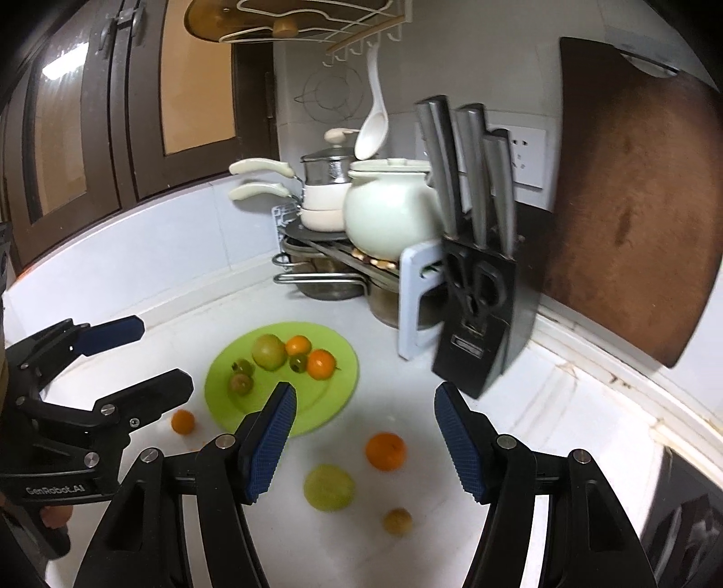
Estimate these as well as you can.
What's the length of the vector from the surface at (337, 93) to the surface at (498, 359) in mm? 555 millimetres
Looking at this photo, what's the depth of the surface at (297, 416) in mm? 306 millimetres
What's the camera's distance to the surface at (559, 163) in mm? 261 millimetres
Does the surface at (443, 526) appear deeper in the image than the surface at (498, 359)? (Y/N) N
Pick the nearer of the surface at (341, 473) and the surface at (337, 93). the surface at (341, 473)
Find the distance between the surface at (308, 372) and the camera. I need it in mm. 357 millimetres
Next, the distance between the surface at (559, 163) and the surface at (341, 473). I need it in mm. 439 millimetres
